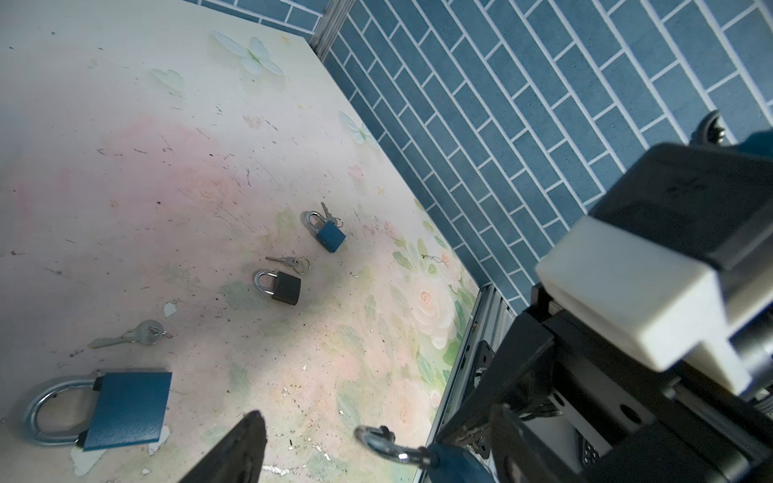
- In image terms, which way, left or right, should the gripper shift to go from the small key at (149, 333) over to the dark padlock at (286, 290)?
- Right.
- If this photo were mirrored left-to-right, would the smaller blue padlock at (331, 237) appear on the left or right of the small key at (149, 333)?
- Left.
